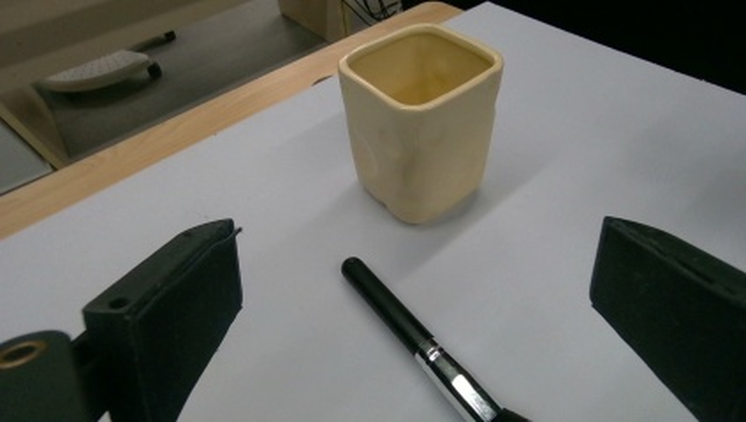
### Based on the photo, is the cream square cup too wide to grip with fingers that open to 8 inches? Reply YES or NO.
NO

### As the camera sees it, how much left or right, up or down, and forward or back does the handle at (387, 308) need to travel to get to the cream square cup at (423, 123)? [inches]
right 0.7, up 4.2 and back 1.0

